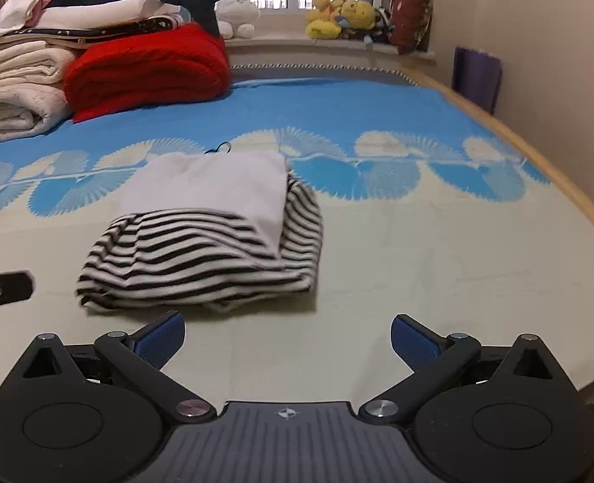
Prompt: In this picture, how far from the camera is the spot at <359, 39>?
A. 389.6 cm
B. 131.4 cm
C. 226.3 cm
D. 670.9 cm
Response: B

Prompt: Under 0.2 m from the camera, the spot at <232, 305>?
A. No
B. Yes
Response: A

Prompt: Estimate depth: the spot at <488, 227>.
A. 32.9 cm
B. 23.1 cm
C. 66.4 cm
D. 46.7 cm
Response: D

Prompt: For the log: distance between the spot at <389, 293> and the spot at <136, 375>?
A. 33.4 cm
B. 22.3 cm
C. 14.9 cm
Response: A

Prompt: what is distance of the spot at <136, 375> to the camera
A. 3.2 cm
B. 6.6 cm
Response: B

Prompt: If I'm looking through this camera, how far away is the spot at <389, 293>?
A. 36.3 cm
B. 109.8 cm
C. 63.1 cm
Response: A

